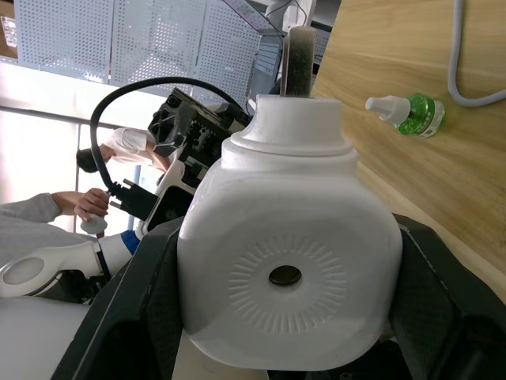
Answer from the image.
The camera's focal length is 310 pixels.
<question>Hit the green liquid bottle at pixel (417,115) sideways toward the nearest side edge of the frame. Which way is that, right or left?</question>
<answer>right</answer>
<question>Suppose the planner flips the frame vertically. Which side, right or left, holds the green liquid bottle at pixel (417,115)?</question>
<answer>right</answer>
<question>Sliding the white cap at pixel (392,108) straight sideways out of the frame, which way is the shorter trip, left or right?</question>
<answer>right</answer>
